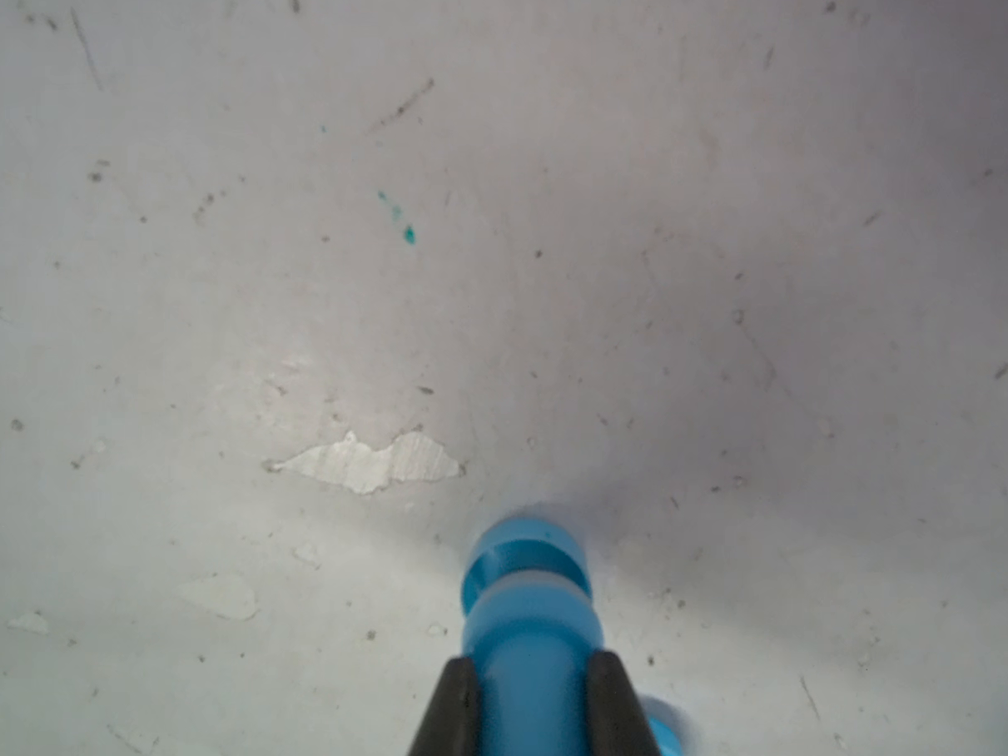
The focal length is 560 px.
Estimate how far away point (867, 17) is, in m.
0.092
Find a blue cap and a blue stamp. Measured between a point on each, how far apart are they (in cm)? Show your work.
Blue cap: at (523, 549), depth ≈ 11.3 cm
Blue stamp: at (532, 745), depth ≈ 7.6 cm
Offset across the image ≈ 1.3 cm
Depth offset = 11.3 - 7.6 = 3.7 cm
Distance = sqrt(offset across the image^2 + depth offset^2) = sqrt(1.3^2 + 3.7^2) = 3.9 cm
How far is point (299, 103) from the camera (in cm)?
9.7
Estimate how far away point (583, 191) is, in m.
0.100
